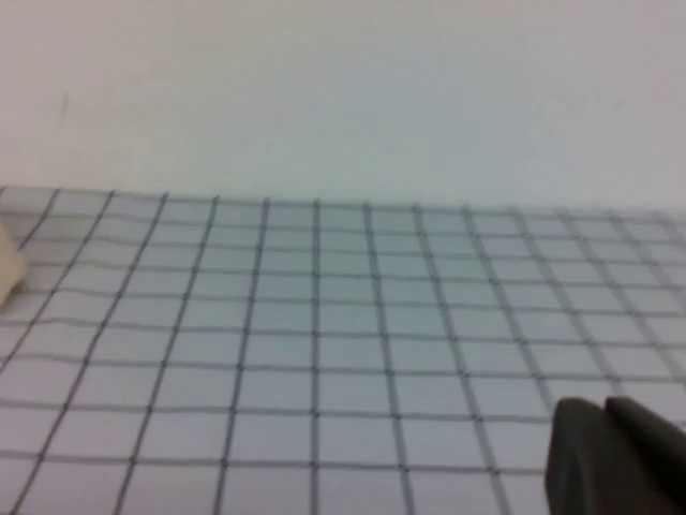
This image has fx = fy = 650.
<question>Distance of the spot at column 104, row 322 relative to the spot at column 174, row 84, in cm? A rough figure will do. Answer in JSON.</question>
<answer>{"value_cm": 23}</answer>
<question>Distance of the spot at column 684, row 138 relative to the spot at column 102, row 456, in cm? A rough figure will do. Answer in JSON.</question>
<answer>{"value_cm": 57}</answer>
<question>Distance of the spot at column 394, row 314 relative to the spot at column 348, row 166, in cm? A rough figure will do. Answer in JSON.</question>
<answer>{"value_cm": 19}</answer>
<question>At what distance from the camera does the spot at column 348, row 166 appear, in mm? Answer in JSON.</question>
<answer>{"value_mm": 622}</answer>
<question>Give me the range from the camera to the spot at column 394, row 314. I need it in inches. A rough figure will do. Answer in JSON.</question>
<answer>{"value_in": 19}</answer>
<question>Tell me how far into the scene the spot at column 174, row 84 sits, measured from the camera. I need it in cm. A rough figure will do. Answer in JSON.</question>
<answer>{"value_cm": 58}</answer>
